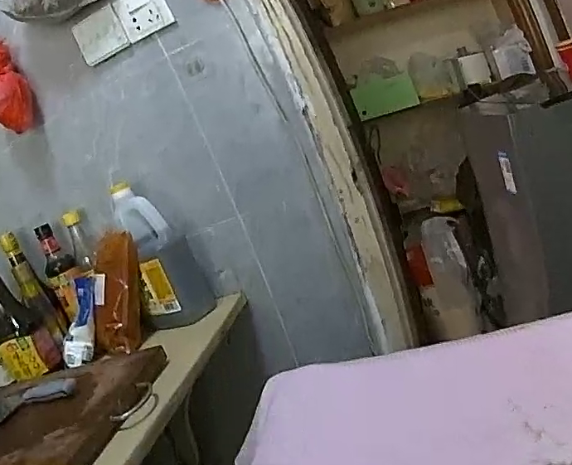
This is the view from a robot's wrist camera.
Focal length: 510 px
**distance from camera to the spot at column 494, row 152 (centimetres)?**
The spot at column 494, row 152 sits about 123.9 centimetres away.

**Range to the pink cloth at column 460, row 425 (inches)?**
About 14.4 inches.

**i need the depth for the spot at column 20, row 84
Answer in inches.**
That's 31.1 inches.

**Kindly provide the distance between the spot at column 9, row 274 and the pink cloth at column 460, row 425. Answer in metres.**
It's about 0.869 metres.

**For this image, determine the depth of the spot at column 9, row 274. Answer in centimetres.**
I'd say 89.9 centimetres.

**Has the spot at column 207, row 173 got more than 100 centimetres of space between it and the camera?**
no

